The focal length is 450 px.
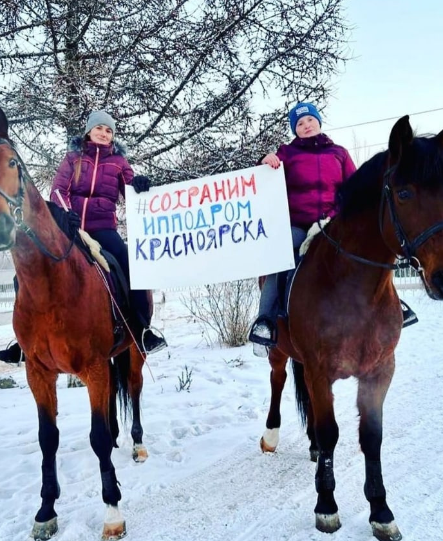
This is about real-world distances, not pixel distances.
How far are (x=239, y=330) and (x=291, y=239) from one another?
5611mm

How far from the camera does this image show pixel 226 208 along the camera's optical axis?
12.3ft

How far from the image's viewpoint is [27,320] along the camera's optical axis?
2.91 m

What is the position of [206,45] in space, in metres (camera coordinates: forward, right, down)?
(5.85, -0.20, -3.00)

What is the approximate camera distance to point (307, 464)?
3.80 metres

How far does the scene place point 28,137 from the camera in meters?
6.70

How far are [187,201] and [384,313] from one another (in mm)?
1868

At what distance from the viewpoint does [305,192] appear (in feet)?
12.1

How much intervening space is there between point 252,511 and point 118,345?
60.1 inches

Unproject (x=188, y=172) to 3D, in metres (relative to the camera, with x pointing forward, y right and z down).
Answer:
(6.28, -0.47, -1.40)

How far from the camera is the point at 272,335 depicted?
3475mm

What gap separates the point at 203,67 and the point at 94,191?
11.5 ft

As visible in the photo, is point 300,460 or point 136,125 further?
point 136,125

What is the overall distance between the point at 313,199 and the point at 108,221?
176cm

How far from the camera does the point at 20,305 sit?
9.57 feet

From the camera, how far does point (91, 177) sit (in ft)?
12.2

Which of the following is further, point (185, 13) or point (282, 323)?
point (185, 13)

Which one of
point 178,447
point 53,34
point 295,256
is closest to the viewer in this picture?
point 295,256

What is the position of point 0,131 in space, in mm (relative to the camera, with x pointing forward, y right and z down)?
(2556, -1294, -814)

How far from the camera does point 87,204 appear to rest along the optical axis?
3757 mm

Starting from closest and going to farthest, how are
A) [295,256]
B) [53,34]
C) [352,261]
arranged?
1. [352,261]
2. [295,256]
3. [53,34]

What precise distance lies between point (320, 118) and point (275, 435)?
279 centimetres

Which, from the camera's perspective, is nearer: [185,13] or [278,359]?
[278,359]
